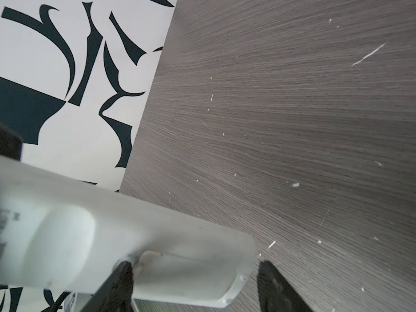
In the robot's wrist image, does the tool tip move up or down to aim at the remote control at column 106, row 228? I'd say up.
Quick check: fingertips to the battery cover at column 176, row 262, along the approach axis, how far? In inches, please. 0.3 in forward.
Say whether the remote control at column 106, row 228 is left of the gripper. Yes.
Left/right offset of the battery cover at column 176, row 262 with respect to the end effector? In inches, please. Close to 0.3 in to the left.
